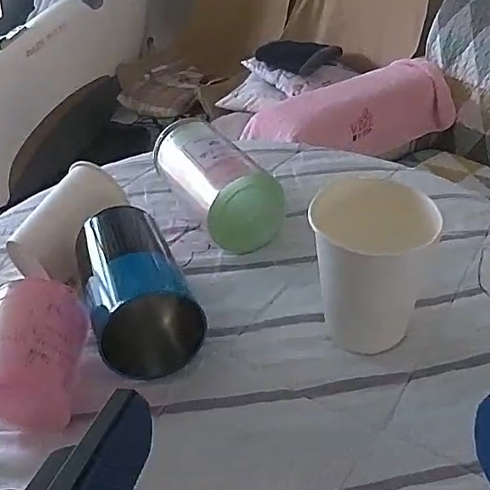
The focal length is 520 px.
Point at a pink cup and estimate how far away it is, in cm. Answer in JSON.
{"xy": [40, 324], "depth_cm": 25.3}
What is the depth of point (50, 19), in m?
1.50
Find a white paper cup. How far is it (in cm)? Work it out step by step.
Position in the image: (378, 232)
Edge pixels: (369, 178), (396, 344)
Apparent size = √((396 - 369)² + (344 - 178)²) = 168 px
Real size ≈ 10.0 cm
Depth = focal length × real size / apparent size = 520 × 10.0 / 168 = 31.0 cm
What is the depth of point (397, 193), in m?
0.30
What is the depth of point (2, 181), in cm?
151.6
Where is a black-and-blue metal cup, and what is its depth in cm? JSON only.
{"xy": [148, 320], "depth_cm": 27.8}
